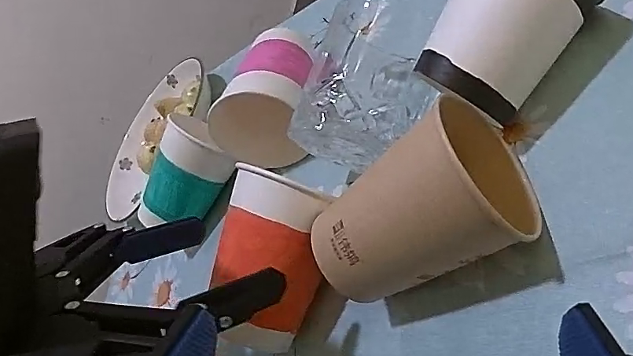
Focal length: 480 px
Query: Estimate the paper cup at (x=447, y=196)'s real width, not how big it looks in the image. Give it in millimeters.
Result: roughly 55 mm
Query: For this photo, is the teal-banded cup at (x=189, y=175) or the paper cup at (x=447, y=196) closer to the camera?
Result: The nearer one is the paper cup.
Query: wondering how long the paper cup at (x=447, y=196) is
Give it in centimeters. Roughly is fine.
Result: I'd guess 10 cm.
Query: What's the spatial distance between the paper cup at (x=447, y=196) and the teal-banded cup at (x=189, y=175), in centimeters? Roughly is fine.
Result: ~25 cm
